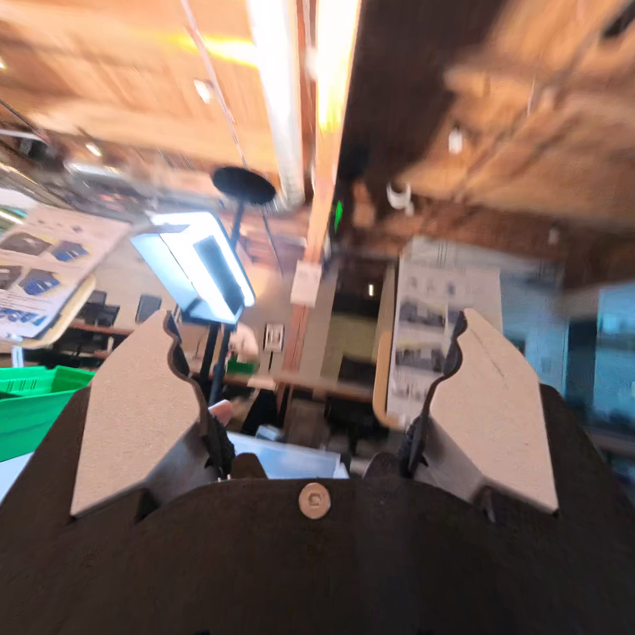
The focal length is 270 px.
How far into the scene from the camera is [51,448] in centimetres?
6.2

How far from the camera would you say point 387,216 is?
446.2cm

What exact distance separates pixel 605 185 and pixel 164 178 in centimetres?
528.5

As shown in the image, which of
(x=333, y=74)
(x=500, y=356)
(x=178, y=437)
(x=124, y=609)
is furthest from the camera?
(x=333, y=74)

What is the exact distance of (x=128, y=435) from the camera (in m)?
0.065

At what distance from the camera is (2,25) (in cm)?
249.0

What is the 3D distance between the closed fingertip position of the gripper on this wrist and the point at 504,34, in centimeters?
304.5

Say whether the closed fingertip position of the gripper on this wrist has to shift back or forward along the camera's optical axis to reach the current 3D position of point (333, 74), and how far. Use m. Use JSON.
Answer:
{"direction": "forward", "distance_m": 1.472}

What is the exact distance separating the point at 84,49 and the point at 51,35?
0.846 ft

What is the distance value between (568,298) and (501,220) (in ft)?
7.733

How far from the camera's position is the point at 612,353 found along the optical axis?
4388 millimetres

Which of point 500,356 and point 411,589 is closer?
point 411,589

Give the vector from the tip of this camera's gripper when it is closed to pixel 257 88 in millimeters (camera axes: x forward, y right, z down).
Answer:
(2546, -605, -2299)

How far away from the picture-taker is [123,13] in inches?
76.73

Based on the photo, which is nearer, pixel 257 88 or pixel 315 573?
pixel 315 573

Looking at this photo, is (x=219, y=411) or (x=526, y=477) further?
(x=219, y=411)

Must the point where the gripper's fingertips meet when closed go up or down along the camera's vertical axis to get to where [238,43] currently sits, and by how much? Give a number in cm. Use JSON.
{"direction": "up", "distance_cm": 199.8}

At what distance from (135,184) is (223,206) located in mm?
1140

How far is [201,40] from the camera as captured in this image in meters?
1.910

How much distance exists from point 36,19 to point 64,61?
0.934m

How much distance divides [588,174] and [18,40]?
6100 millimetres

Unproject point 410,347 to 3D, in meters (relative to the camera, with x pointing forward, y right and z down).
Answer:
(0.676, 0.236, 0.077)

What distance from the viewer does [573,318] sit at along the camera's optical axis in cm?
487.5

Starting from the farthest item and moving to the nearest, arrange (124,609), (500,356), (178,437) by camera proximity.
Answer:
(500,356)
(178,437)
(124,609)

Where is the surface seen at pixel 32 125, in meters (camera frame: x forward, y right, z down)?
(3.147, -3.365, -2.271)

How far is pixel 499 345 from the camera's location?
93mm

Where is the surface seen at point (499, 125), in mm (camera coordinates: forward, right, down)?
(2620, 1791, -1885)
